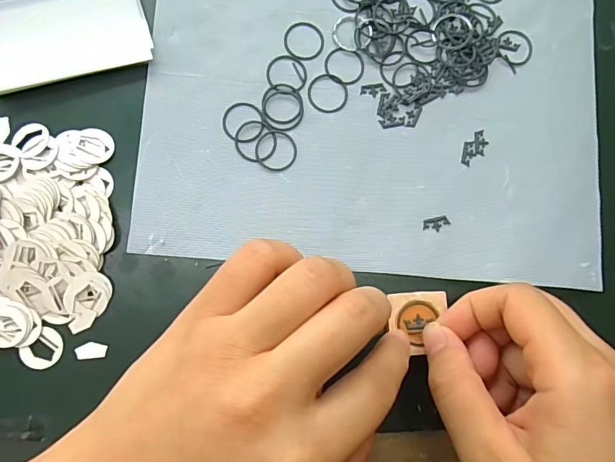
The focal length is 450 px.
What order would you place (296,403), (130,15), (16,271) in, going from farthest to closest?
(130,15) → (16,271) → (296,403)

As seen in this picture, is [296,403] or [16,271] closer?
[296,403]

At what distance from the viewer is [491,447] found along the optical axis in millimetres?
164

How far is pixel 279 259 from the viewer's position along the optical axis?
0.16 meters

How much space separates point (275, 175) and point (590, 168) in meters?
0.17

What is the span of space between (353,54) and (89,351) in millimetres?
194

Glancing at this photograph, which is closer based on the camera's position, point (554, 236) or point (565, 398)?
point (565, 398)

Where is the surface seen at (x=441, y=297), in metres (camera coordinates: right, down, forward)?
(0.065, 0.032, 0.218)

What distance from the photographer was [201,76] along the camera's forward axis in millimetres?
226

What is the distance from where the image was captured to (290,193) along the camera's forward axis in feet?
0.73

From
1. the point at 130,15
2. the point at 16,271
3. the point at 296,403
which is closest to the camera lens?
the point at 296,403

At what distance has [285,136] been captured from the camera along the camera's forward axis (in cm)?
22.6

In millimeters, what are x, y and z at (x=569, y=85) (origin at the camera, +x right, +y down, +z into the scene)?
(142, -79, 245)

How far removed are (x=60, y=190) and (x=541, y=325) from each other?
212mm

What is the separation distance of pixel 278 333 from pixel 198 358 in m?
0.03

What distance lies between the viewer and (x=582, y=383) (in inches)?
6.02

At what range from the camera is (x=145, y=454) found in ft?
0.48

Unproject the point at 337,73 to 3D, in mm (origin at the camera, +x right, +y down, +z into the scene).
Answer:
(16, -82, 234)

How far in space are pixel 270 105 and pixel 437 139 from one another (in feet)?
0.29

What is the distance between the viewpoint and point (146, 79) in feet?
0.73

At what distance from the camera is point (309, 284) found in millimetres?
150

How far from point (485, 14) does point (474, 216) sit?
112 millimetres

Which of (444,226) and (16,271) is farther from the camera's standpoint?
(444,226)
